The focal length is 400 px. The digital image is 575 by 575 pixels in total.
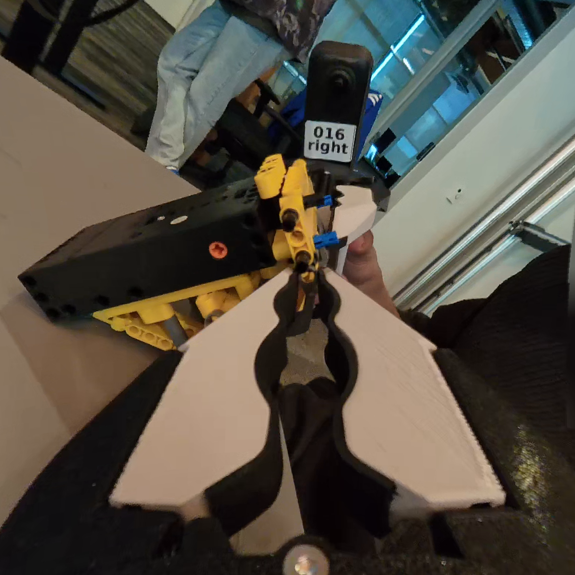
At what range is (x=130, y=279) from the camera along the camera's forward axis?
0.549 feet

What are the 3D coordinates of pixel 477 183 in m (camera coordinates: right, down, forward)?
(1.391, -0.730, 2.887)

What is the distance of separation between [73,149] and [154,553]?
0.318 meters

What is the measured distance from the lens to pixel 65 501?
6.3 centimetres

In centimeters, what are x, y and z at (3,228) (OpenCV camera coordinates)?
(-13.8, -2.7, 20.6)

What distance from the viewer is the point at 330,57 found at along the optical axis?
0.284 meters

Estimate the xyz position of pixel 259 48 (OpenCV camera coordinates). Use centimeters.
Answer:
(-9.7, -89.2, 159.5)

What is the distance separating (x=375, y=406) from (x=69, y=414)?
0.132m

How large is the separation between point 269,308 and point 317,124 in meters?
0.245

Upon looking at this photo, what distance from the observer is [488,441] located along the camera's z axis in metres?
0.070

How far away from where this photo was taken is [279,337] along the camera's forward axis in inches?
4.17

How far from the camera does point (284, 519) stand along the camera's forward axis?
0.189 m

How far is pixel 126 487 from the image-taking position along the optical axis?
65mm

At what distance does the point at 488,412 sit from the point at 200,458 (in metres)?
0.056

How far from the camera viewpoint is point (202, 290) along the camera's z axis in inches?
6.62

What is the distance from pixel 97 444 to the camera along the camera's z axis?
0.239 ft
